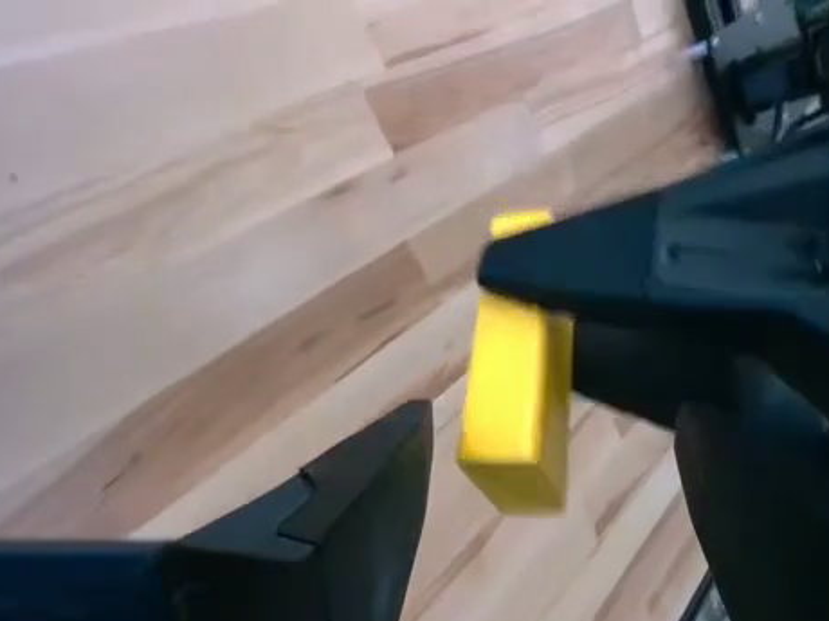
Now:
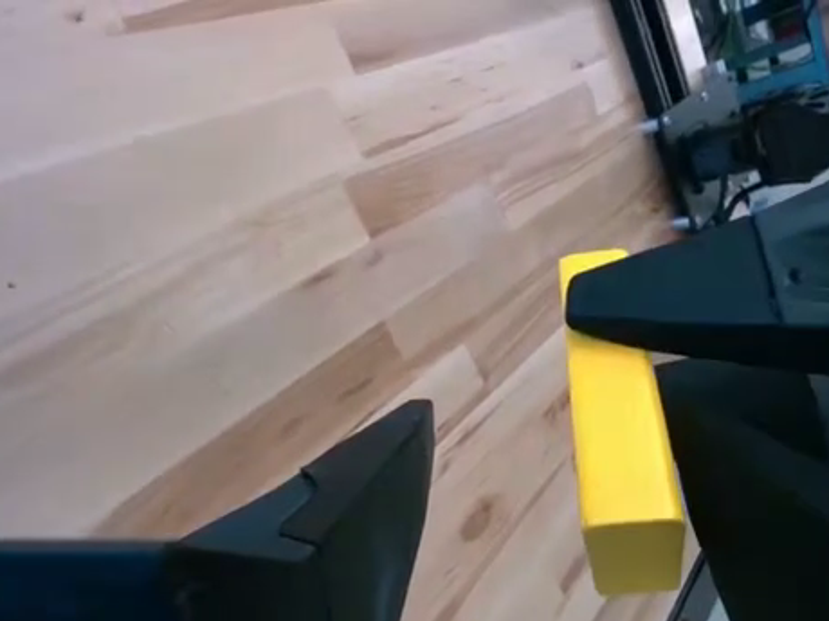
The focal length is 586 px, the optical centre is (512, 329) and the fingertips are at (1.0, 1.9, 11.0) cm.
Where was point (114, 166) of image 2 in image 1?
[118, 60]
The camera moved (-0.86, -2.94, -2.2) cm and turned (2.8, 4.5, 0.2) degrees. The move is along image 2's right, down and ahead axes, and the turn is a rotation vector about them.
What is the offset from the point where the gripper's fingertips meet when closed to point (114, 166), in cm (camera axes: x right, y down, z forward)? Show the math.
In image 1: (118, 60)
Lens distortion: small
Without the rotation = (118, 60) rotated by (-2.8, -4.5, -0.2) degrees = (56, 81)
Disparity in y = 81 - 166 = -85 px
Pixels from centre = 81 - 329 = -248 px
Depth = (focal length * move down - pixels from centre * move ahead) / disparity = (586 * (-2.94) - (-248) * (-2.2)) / (-85) = (-1722.84 - 545.6) / (-85) = -2268.44 / (-85) = 26.7 cm
Right of the camera ≈ -18.4 cm
Down from the camera ≈ -7.5 cm
From the fingertips = (right, down, depth) - fingertips = (-18.4, -7.5, 26.7) - (1.0, 1.9, 11.0) = (-19.4, -9.4, 15.7) cm
Would closing now pinch that exact spot? no
